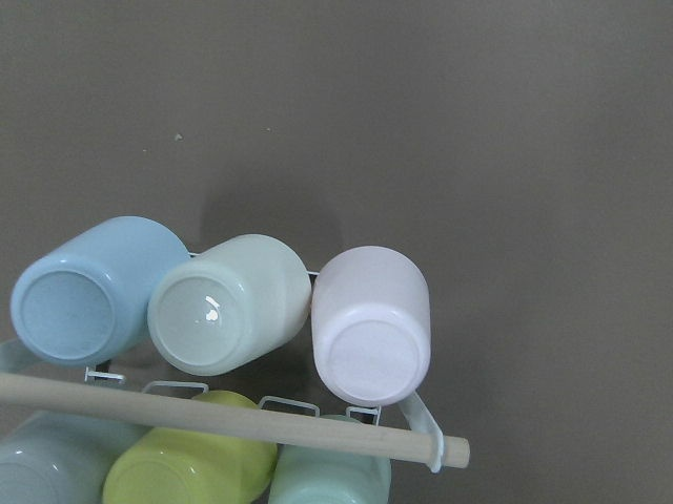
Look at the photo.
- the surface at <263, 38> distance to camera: 39 centimetres
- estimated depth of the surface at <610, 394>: 42 centimetres
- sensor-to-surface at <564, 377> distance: 41 centimetres
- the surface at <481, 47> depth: 40 centimetres
